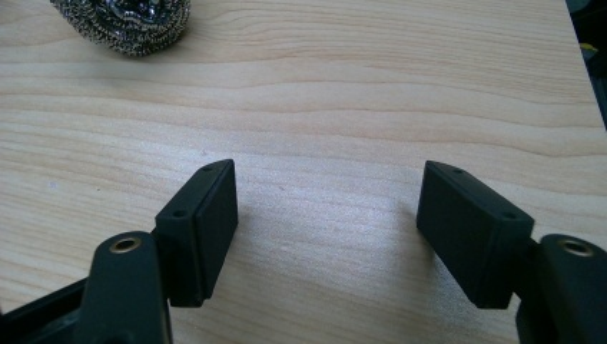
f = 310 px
What's farther from the viewpoint: the spot at [176, 320] or the spot at [423, 103]?

the spot at [423, 103]

Would the spot at [55, 131] be farther from the viewpoint than the spot at [181, 318]?

yes

Is the spot at [365, 321] more in the foreground than the spot at [556, 247]?

no

Estimate the distance between the camera and the spot at [248, 215]. [millimetres]

110 mm

Estimate how far the spot at [423, 103] lies from the spot at [55, 131] in the physical scene. [millimetres]

153 mm

How much is the distance from the spot at [248, 215] to the spot at [181, 318], in millimetres?

38 mm

